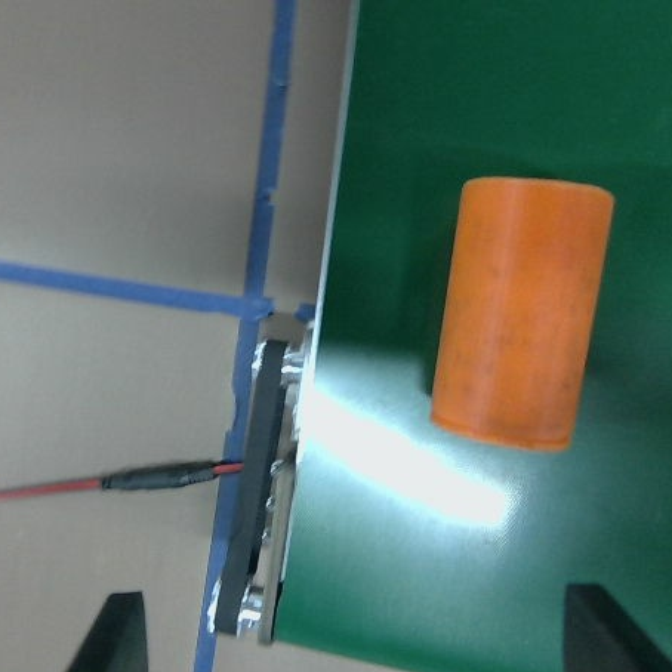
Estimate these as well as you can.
Q1. what length is the plain orange cylinder at (521, 311)
A1. 8.5 centimetres

Q2. From this photo, how wide is the plain orange cylinder at (521, 311)?
A2. 4.8 centimetres

Q3. How far away does the plain orange cylinder at (521, 311) sit from the point where this was shot?
A3. 21.7 centimetres

